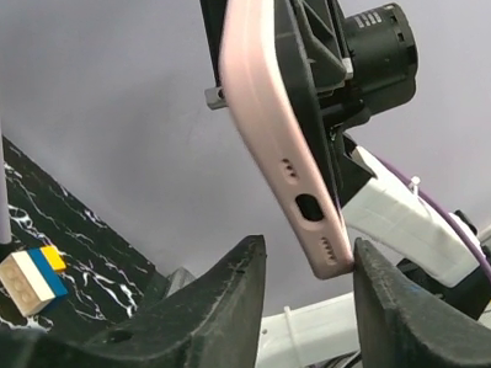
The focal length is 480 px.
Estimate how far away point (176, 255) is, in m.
0.807
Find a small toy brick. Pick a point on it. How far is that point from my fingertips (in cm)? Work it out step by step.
Where the fingertips would meet: at (307, 248), depth ≈ 14.9 cm
Small toy brick: at (28, 277), depth ≈ 51.7 cm
Ahead = object depth - fingertip depth = 51.7 - 14.9 = 36.8 cm
Right of the fingertips ≈ -30.6 cm
Down from the fingertips ≈ 7.7 cm
Straight-line distance = √(ahead² + right² + down²) = √(36.8² + (-30.6)² + 7.7²) = 48.5 cm
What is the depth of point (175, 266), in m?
0.811
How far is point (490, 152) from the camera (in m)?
0.758
